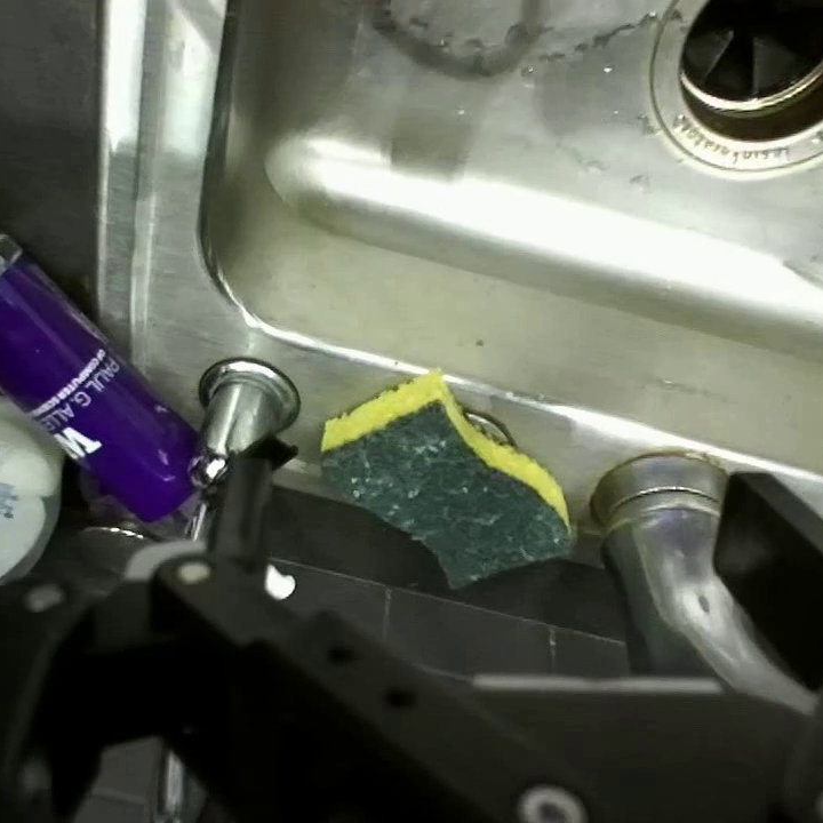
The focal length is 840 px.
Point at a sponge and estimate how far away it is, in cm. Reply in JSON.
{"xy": [460, 489], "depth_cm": 37.5}
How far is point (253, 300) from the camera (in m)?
0.367
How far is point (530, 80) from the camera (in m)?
0.409
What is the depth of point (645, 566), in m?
0.363
